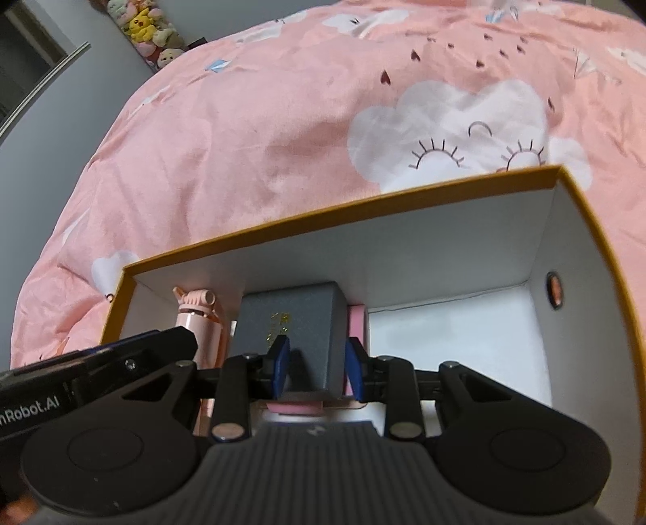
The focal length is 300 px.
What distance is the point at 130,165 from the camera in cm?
29.5

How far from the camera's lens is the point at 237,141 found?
258mm

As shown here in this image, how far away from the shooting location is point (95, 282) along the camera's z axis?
0.877 feet

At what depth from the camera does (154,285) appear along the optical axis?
8.64 inches

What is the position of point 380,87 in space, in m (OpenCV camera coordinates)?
(0.057, -0.167, 0.233)

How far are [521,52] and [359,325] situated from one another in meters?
0.333

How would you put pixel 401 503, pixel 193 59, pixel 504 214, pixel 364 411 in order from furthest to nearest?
1. pixel 193 59
2. pixel 364 411
3. pixel 504 214
4. pixel 401 503

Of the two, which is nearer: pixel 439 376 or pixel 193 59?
pixel 439 376

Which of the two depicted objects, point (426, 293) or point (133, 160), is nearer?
point (426, 293)

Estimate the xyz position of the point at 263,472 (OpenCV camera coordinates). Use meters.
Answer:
(-0.010, 0.036, 0.045)

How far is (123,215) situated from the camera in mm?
287

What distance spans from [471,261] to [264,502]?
0.569ft

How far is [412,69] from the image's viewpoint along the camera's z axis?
230 mm

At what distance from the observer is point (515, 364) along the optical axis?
0.169 metres

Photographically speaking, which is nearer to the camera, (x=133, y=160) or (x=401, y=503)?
(x=401, y=503)

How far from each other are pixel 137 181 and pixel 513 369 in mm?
397

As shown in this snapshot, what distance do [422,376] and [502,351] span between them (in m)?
0.130

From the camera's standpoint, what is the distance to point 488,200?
4.96 inches

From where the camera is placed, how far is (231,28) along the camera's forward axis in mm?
1315

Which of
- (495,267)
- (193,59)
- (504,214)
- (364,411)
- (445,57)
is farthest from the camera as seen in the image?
(193,59)

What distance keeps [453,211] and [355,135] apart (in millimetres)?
147

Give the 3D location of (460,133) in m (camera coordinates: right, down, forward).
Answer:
(0.134, -0.130, 0.240)

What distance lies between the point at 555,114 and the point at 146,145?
0.455 meters
